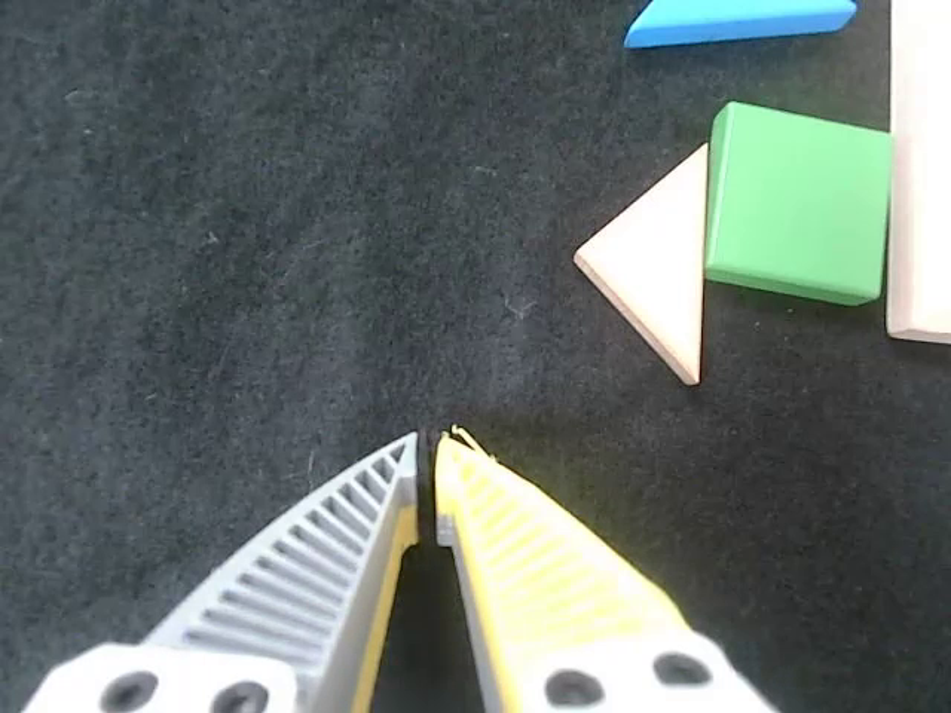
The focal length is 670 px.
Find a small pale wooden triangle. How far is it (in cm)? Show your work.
Location: (661, 266)
Edge pixels: (574, 260), (703, 264)
Size in pixels = √((703 − 574)² + (264 − 260)²) = 129 px
Actual size ≈ 2.6 cm
Depth = focal length × actual size / size in pixels = 670 × 2.6 / 129 = 13.5 cm
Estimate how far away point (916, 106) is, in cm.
14.0
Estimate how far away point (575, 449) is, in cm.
13.7
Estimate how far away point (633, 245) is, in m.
0.14
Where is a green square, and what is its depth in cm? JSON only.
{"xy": [801, 205], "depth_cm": 13.6}
